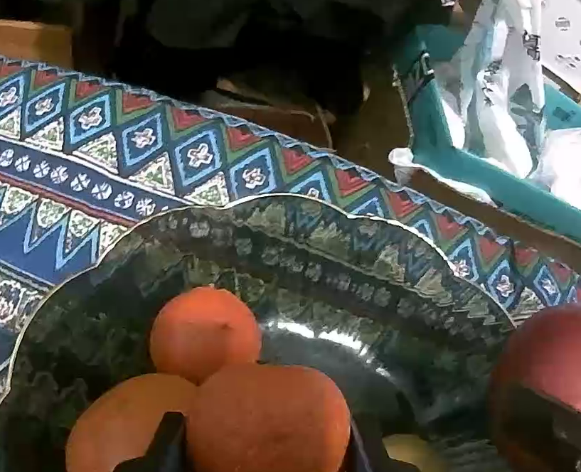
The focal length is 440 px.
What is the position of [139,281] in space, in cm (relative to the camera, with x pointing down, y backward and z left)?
(1.9, -17.9, 6.4)

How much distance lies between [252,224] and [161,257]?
46 millimetres

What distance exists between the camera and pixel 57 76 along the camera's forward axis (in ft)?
0.83

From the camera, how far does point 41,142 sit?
0.23 metres

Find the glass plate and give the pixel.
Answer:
(197, 236)

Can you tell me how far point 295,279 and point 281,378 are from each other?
12.4cm

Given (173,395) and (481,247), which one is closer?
(173,395)

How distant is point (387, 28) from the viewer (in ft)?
1.49

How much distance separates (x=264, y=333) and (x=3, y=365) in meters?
0.13

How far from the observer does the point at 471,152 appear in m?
0.48

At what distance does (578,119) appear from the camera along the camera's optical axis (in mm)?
589

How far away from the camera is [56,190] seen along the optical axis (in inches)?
8.69

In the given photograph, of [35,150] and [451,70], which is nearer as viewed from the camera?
[35,150]

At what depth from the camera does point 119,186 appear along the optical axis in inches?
9.18

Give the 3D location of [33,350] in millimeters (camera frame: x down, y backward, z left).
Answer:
(40, -140, 97)

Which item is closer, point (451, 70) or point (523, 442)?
point (523, 442)

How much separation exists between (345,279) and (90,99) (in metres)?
0.19

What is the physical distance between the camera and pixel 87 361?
0.531 ft
